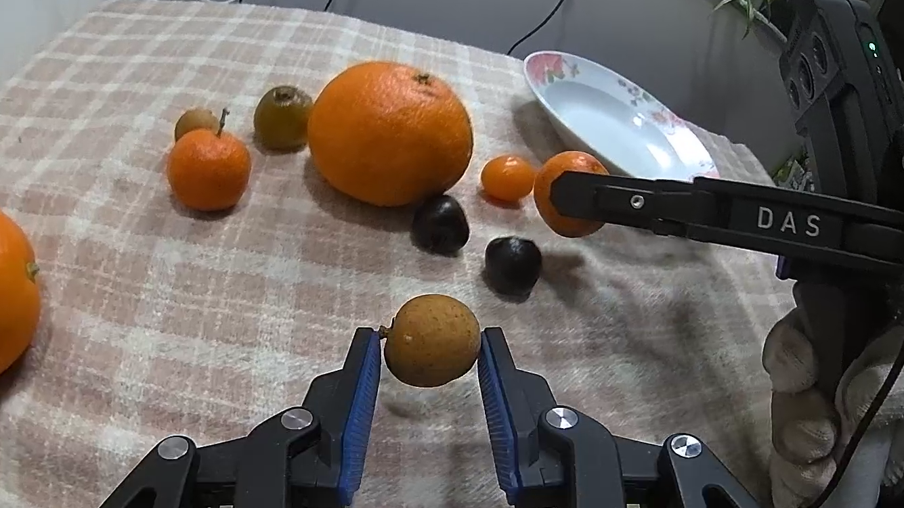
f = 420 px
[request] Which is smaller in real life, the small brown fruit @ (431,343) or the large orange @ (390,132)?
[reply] small brown fruit
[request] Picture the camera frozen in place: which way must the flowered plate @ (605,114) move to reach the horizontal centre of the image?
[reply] left
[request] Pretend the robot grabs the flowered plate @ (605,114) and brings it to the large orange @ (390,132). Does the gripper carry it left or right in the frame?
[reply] left
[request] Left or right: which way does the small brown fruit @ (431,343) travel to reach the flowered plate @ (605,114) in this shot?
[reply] right
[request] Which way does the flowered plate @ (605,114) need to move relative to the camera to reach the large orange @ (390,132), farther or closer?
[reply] closer
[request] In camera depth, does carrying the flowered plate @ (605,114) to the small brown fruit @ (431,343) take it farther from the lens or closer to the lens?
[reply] closer
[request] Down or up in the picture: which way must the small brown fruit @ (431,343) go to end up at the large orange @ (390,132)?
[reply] up
